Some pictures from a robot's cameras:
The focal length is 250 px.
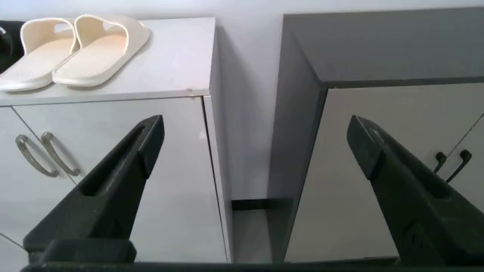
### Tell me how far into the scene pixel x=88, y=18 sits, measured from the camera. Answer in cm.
40.8

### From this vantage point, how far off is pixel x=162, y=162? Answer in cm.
41.3

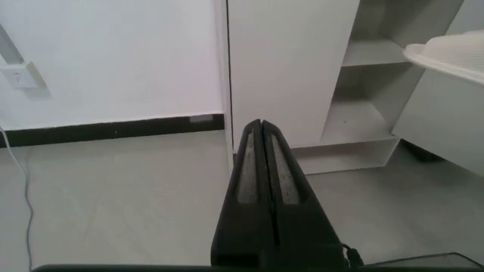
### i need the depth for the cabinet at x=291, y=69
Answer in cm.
50.0

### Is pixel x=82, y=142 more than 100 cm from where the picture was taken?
no

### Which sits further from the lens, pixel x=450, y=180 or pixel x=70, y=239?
pixel x=450, y=180

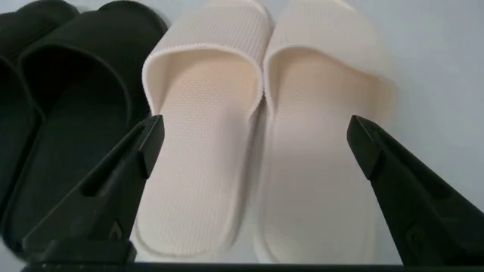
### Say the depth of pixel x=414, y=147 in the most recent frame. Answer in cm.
20.6

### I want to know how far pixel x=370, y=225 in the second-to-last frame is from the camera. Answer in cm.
65.2

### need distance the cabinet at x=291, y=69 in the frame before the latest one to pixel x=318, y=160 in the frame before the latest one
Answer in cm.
38.5

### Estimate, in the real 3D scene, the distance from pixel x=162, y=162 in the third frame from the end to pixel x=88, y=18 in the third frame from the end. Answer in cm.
26.9

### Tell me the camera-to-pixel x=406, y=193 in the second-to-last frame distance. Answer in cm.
72.7

